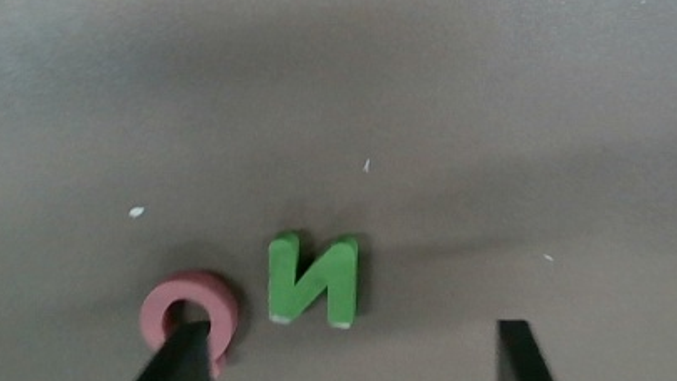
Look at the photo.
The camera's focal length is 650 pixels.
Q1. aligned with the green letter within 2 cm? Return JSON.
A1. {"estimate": true}

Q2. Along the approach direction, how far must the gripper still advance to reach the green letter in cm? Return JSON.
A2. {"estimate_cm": 5.5}

